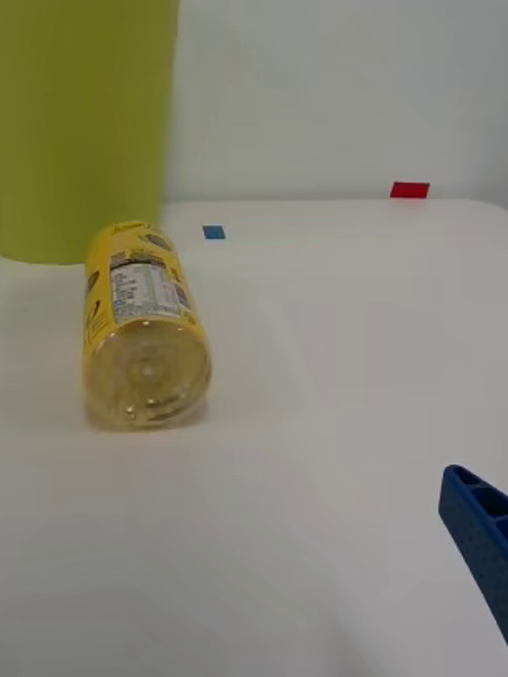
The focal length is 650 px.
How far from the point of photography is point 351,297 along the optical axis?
49.3 cm

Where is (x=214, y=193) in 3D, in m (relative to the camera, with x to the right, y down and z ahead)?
(-0.043, -0.159, 0.702)

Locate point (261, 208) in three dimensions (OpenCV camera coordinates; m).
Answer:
(0.007, -0.138, 0.686)

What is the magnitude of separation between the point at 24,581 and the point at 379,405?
0.21 metres

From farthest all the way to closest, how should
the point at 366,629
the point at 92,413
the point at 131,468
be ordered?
the point at 92,413, the point at 131,468, the point at 366,629

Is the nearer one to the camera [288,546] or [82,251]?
[288,546]

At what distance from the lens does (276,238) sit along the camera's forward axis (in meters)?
0.60

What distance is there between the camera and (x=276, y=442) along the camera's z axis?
33.1 cm

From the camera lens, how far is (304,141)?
2.269 feet

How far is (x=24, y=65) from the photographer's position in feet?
1.42

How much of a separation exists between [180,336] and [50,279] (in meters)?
0.22

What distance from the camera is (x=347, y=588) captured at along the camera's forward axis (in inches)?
10.00

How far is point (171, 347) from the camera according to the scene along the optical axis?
31.0 centimetres

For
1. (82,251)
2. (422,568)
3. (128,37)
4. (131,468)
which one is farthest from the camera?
(82,251)

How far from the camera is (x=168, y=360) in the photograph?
0.31 metres

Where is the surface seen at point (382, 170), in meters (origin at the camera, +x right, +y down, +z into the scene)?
(0.142, -0.188, 0.727)

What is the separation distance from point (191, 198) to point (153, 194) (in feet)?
0.49

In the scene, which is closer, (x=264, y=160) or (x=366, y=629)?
(x=366, y=629)

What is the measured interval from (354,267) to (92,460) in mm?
313

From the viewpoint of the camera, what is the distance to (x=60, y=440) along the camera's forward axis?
0.32 meters

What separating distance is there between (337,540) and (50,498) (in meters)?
0.12

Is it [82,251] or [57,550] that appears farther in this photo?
[82,251]

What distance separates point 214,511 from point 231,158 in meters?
0.48
